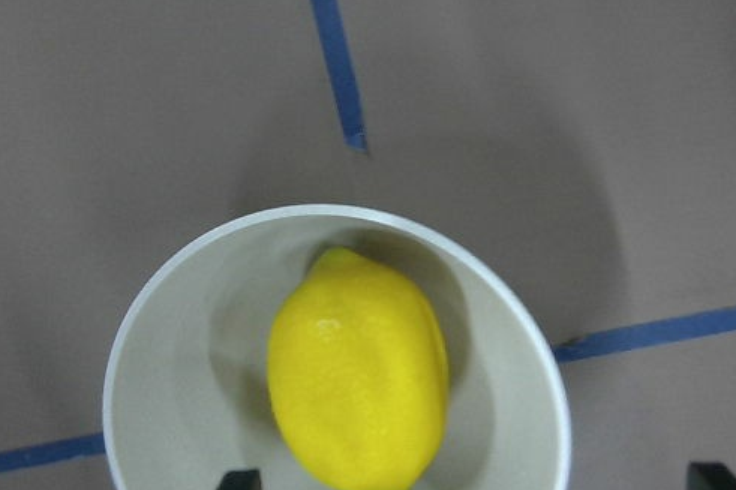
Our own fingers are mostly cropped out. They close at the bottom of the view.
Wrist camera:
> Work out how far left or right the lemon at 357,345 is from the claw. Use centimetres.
3.3 to the left
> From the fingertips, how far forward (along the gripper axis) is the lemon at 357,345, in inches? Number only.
3.0
